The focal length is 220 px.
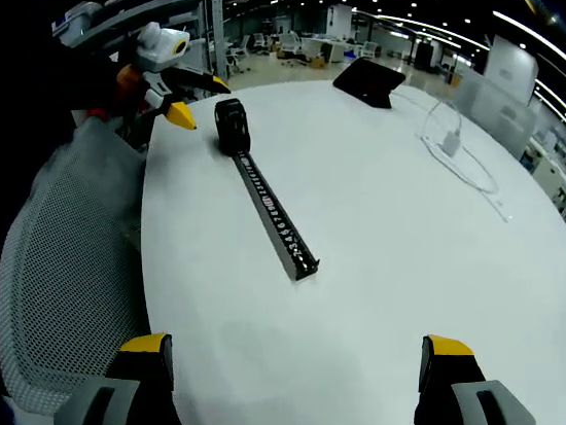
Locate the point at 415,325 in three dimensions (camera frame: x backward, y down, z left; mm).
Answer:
(-172, 115, -136)

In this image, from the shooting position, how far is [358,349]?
16.3 centimetres

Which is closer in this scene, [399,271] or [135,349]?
[135,349]

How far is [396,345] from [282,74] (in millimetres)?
3643

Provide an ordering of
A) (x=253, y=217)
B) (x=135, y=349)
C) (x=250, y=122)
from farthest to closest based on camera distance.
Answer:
(x=250, y=122), (x=253, y=217), (x=135, y=349)

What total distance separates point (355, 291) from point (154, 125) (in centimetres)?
60.1

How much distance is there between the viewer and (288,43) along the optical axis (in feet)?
11.32

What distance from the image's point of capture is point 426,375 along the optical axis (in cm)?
6.1

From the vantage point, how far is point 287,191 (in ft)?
0.96

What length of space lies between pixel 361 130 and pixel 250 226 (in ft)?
1.05

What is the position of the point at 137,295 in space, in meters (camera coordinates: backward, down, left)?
(-0.209, 0.097, 0.180)

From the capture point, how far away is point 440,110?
0.60 metres

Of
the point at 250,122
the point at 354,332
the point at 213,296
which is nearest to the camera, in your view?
the point at 354,332

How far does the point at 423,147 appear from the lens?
0.39 meters

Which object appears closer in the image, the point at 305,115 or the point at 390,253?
the point at 390,253

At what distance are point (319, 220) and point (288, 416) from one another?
216 millimetres

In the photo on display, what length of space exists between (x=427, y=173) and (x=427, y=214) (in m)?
0.11

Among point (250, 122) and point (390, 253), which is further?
point (250, 122)

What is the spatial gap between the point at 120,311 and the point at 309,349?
203 mm

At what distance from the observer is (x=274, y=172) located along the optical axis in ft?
1.05

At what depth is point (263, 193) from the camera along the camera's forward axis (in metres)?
0.28

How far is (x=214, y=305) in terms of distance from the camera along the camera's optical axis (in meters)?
0.19

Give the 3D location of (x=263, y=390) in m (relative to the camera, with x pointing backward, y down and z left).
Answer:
(-0.141, 0.152, 0.019)
